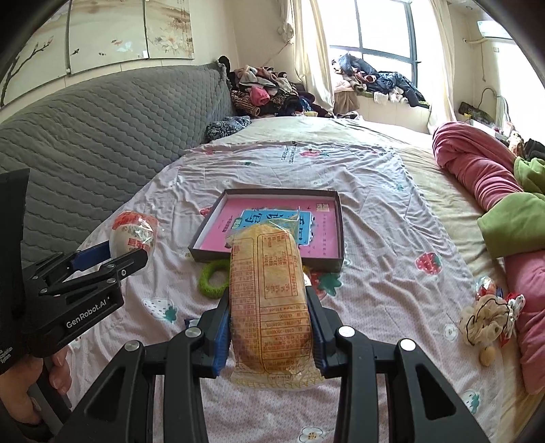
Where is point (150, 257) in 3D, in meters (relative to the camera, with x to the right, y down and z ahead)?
(-0.125, 0.020, 0.192)

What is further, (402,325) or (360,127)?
(360,127)

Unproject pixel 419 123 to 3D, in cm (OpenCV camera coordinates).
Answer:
(204.4, -158.4, 200.5)

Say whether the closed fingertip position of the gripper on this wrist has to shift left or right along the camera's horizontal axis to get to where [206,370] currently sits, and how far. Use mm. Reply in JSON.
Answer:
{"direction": "left", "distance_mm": 24}

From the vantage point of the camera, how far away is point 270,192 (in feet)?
1.804

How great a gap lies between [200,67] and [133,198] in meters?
1.346

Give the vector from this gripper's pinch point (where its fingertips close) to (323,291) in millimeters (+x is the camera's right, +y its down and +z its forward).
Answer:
(87, 53, 206)

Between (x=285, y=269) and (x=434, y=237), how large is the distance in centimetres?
48.2

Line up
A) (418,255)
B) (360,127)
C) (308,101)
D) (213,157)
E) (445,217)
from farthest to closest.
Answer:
(308,101) > (360,127) > (213,157) > (445,217) > (418,255)

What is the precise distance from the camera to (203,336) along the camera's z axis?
0.241 ft

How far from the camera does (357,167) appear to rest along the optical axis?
2.128 ft

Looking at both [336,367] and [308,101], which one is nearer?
[336,367]

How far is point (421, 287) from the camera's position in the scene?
30.0 cm

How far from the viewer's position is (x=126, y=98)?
2.027 feet

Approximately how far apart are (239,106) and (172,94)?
31.20 inches

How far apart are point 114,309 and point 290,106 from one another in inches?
79.91

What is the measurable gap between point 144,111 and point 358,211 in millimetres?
1020

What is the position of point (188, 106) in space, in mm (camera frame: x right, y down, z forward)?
(-508, -812, 1033)

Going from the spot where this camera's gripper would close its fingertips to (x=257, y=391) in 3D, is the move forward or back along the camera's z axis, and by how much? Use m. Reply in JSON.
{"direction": "forward", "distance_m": 0.086}

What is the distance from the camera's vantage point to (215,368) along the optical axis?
6.3cm

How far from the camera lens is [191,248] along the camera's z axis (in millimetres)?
406

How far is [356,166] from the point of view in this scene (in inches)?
26.01

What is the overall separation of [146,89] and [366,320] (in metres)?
1.251

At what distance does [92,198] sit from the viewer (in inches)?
21.72

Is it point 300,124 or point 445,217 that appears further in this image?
point 300,124

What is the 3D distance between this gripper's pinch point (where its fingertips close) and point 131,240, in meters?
0.145

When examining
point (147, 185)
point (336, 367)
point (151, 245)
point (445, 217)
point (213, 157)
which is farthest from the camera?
point (213, 157)
